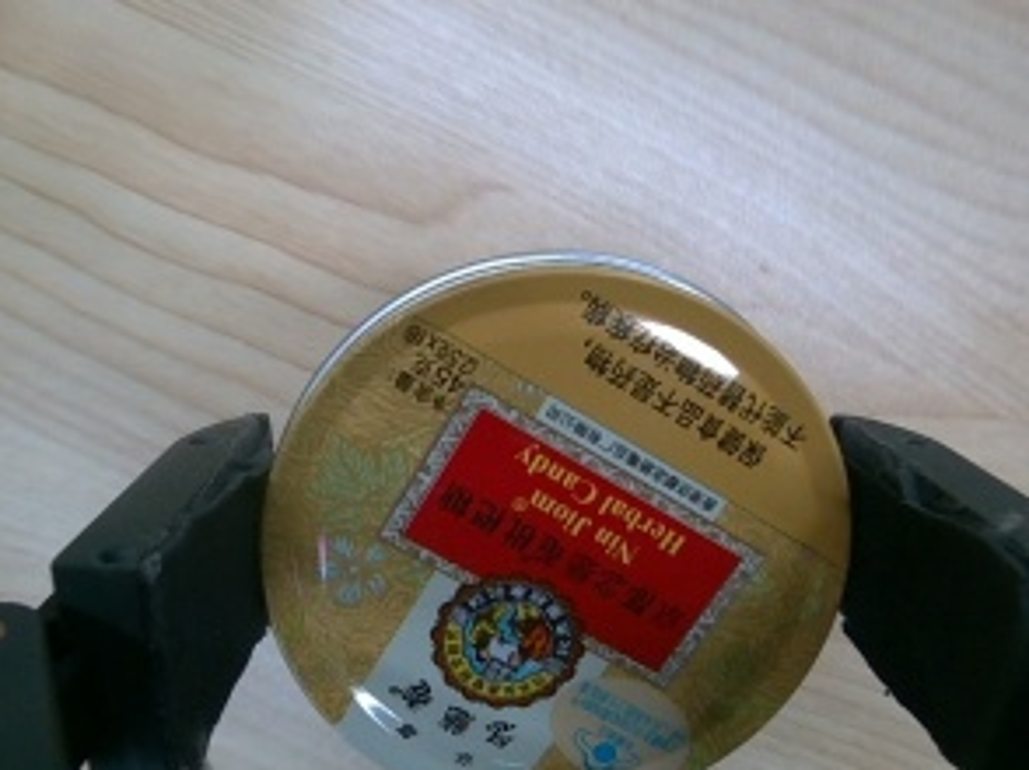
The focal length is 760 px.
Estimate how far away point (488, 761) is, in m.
0.082
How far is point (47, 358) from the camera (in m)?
0.150
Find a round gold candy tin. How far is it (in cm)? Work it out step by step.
Position in the image: (554, 558)
Edge pixels: (264, 533), (845, 533)
Span in the image = 845 - 264 = 581 px
True span: about 5.9 cm
Distance from the camera = focal length * true span / span in the image = 760 * 5.9 / 581 = 7.7 cm
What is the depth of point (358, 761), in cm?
16.4
